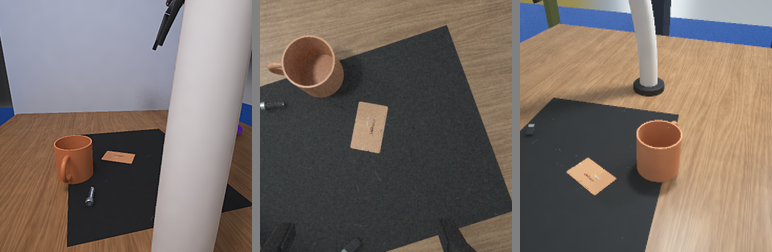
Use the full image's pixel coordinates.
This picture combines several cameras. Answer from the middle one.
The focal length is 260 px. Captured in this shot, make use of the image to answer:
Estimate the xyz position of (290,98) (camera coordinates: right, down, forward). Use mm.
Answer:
(-176, -51, 482)

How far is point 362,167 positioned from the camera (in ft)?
1.550

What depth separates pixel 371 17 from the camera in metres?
0.494

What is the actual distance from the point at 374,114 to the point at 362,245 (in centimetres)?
22.9

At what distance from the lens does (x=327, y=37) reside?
0.491 meters

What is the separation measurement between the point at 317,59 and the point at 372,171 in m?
0.229

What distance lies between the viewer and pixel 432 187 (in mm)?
469

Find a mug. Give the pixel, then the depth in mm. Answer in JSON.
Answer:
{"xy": [310, 66], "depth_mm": 483}

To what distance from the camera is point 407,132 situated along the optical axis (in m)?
0.476

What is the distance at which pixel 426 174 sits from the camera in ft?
1.545

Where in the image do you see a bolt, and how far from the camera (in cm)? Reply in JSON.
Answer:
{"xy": [271, 105], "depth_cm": 46.9}

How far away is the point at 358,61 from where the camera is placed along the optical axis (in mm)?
487

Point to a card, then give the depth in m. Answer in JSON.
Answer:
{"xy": [369, 127], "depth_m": 0.477}

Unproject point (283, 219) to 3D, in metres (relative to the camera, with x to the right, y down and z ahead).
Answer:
(-0.182, 0.166, 0.467)

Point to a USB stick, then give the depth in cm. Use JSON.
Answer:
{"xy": [351, 247], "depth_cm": 45.3}

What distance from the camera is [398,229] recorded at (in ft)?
1.523

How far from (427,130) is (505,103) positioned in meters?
0.146
